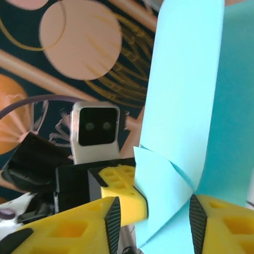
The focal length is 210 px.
Input: Lateral shift needed to align the end effector with the paper near <203, 95>, in inches?
Output: right: 0.9
Input: Is the paper near <203, 95> beyond where the jaws end up after a 1.9 inches advance along their pointing direction?
Output: no
Input: For pointing straight at the paper near <203, 95>, is the needed shift up or down in the camera frame?
Output: up
